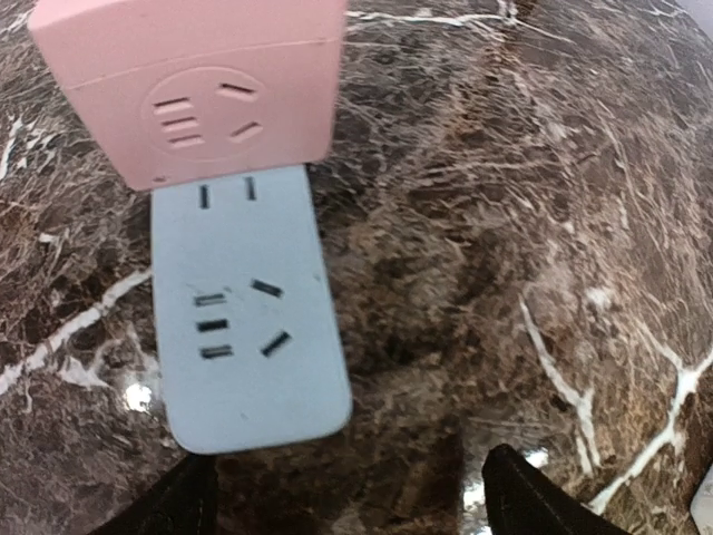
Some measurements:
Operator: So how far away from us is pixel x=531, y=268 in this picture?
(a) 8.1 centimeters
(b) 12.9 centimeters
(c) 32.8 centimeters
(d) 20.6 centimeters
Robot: (b)
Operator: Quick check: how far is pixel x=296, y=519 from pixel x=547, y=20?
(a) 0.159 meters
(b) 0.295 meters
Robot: (b)
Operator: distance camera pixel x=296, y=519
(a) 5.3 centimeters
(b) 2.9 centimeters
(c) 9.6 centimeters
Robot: (c)
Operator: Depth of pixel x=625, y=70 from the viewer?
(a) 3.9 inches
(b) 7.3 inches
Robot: (b)
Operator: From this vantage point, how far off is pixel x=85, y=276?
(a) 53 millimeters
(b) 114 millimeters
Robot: (b)
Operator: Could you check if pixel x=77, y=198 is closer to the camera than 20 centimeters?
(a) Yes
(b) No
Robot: (a)
